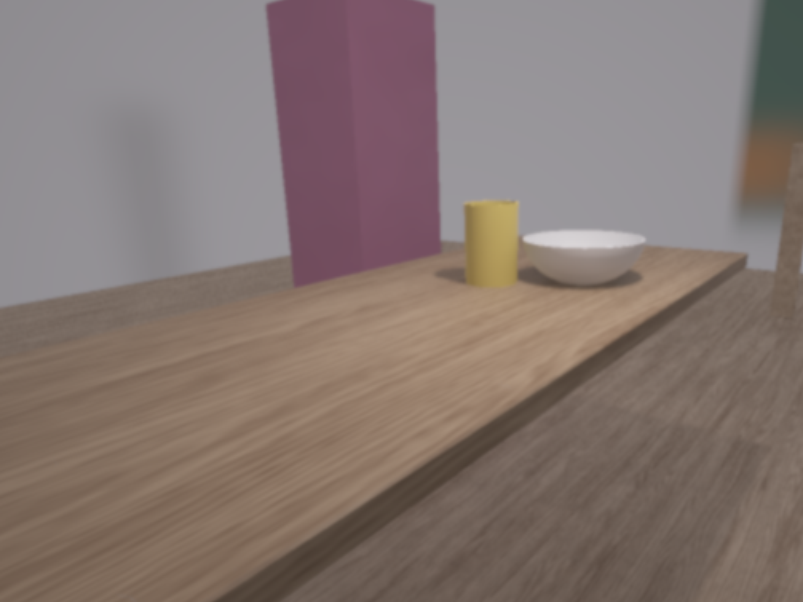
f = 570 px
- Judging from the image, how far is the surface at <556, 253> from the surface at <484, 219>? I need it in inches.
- Approximately 5 in.
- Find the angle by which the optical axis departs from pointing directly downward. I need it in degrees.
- Approximately 76 deg.
